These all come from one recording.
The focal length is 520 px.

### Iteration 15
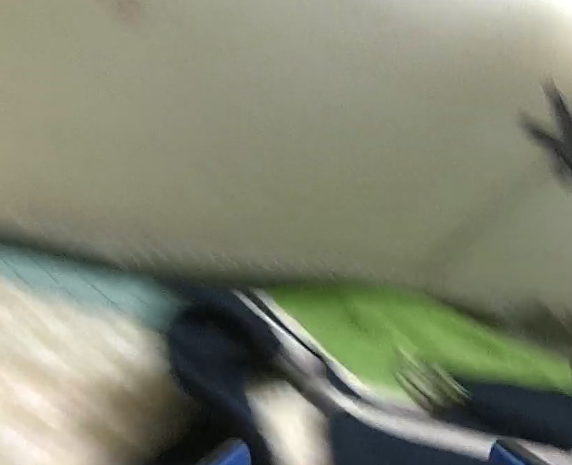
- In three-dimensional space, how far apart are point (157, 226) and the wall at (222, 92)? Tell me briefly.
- Around 11.7 centimeters.
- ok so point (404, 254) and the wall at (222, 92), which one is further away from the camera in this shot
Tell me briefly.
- The farther one is point (404, 254).
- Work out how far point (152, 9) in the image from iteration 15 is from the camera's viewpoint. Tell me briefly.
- The depth is 36.0 centimeters.

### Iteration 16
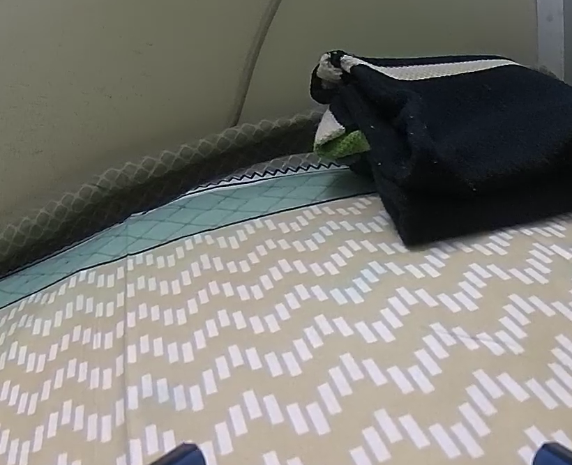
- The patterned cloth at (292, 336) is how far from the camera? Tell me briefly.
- Its depth is about 22.6 centimeters.
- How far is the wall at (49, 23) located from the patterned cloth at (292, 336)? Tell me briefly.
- I get 35.6 centimeters.
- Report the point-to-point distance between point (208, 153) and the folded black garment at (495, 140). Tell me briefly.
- Looks like 23.7 centimeters.

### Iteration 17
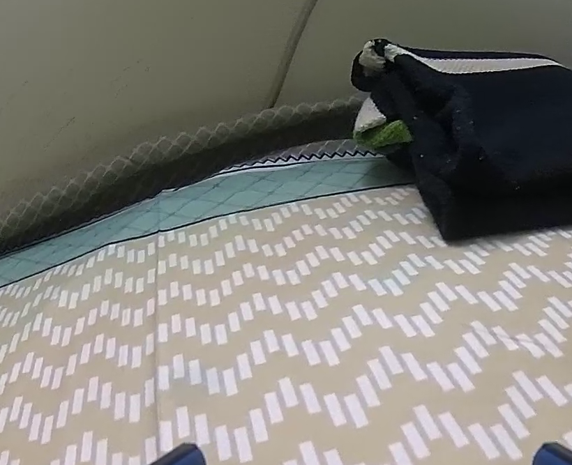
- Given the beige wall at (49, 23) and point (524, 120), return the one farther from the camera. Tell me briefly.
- The beige wall at (49, 23) is the more distant one.
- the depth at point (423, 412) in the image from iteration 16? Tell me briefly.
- Around 16.8 centimeters.
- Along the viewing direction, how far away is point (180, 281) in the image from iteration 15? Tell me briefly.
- It's 39.6 centimeters away.
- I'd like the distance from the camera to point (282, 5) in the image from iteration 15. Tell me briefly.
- It's about 38.5 centimeters away.
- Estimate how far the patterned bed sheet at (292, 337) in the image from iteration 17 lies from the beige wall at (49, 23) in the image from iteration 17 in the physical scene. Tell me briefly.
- 35.3 centimeters
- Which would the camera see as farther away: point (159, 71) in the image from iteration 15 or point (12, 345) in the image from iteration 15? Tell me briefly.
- Point (159, 71) in the image from iteration 15 is farther.
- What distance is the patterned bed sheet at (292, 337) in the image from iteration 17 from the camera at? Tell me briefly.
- Somewhere near 21.9 centimeters.
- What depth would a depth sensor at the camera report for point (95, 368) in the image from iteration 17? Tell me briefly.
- Maybe 22.3 centimeters.
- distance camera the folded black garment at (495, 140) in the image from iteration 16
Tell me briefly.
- I'd say 30.9 centimeters.
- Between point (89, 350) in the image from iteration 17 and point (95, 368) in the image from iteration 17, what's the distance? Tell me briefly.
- Estimated: 1.6 centimeters.
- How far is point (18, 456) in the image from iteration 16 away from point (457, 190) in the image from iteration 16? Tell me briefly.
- Approximately 25.9 centimeters.
